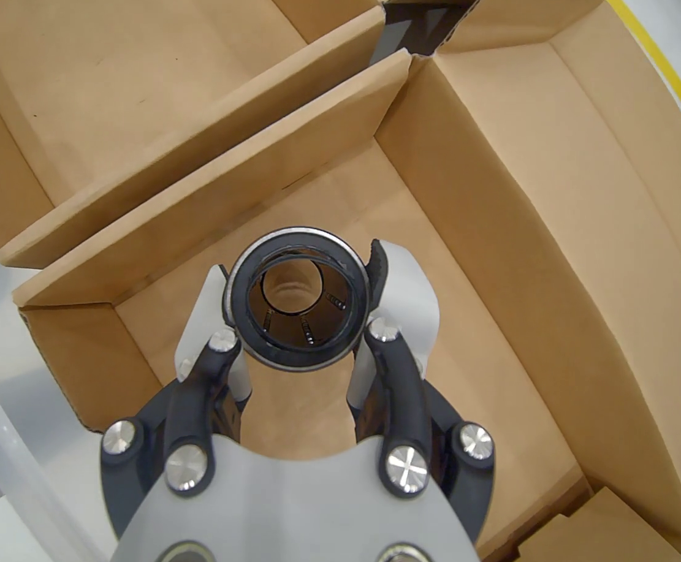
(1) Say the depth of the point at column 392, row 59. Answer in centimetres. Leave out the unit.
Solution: 13.0
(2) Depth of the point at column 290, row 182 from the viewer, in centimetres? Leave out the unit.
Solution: 18.3
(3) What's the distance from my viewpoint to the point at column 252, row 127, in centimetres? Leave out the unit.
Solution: 13.9
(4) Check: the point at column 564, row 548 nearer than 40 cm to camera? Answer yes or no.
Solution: yes
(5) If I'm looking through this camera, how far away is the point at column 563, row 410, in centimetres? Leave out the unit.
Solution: 20.1
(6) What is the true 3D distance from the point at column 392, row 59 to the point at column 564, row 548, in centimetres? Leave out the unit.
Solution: 30.2
